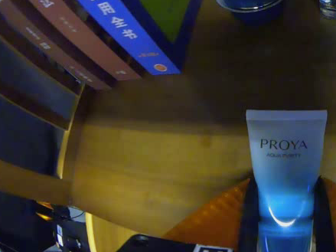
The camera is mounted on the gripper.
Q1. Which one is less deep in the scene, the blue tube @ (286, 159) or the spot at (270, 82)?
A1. the blue tube @ (286, 159)

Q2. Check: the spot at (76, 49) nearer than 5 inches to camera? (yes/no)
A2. no

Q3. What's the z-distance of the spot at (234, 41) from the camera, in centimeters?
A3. 23.6 centimeters

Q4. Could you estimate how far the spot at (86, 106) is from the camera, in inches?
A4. 12.5 inches

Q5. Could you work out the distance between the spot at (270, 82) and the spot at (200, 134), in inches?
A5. 3.3 inches

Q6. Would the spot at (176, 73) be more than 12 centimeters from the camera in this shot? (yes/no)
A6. yes

